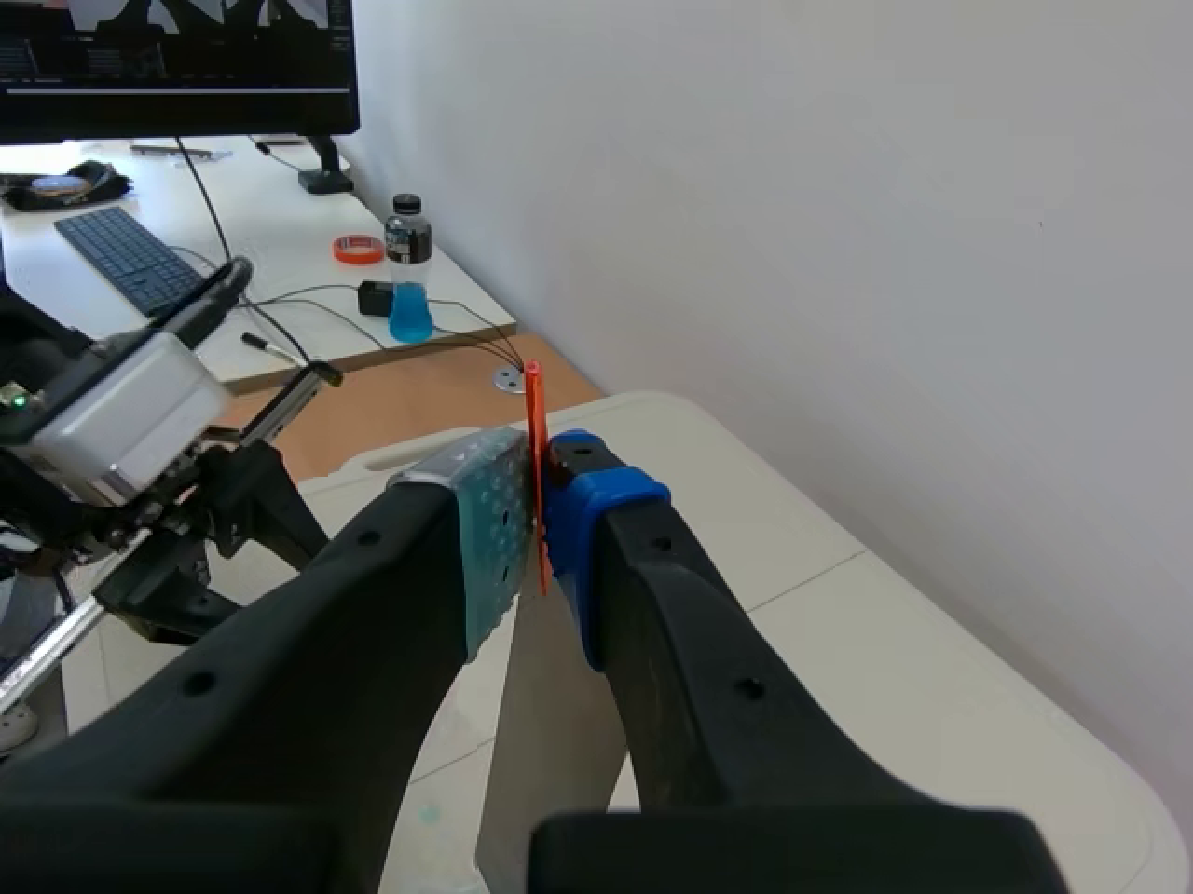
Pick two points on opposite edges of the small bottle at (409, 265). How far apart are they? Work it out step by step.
Physical size ≈ 22.7 cm
Edges: (408, 194), (411, 341)
Size in the image = √((411 - 408)² + (341 - 194)²) = 147 px
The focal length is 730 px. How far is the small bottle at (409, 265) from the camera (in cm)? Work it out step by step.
Distance from the camera = focal length · physical size / size in the image = 730 · 22.7 / 147 = 112.7 cm
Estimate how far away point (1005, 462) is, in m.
0.63
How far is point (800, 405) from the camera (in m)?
0.81
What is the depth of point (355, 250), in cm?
135.1
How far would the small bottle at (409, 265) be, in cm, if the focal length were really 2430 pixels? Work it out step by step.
Distance from the camera = focal length · physical size / size in the image = 2430 · 22.7 / 147 = 375.2 cm
